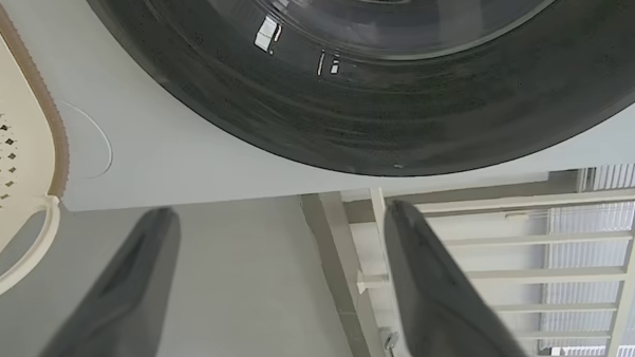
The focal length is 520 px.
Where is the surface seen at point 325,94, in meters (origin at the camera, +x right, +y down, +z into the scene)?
(0.008, -0.068, 0.418)

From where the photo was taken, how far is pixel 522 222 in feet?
5.888

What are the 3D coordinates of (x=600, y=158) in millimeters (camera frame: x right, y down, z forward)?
(255, -17, 467)

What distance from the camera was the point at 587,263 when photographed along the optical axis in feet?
5.929

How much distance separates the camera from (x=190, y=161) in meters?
0.522

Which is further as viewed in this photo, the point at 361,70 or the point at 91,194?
the point at 91,194

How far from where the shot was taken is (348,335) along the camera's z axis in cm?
195.2

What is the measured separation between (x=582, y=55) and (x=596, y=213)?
152.4 cm

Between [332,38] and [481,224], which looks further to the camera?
[481,224]

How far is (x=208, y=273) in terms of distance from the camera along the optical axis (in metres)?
1.002

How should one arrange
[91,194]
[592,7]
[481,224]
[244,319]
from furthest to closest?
[481,224] → [244,319] → [91,194] → [592,7]

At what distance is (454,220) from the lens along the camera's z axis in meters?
1.841

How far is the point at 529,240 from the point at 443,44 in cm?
155.1

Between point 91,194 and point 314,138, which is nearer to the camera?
point 314,138

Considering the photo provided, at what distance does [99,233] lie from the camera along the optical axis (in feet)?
2.307

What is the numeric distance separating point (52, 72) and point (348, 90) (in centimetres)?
27.8

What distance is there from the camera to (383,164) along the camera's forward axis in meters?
0.430

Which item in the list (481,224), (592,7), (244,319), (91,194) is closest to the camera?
(592,7)

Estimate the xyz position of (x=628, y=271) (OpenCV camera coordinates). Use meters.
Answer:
(1.019, 0.308, 1.707)

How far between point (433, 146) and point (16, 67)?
35.0cm

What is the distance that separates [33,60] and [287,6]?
24.5 cm

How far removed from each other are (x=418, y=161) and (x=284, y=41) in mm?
146

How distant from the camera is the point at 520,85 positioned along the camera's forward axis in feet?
1.257
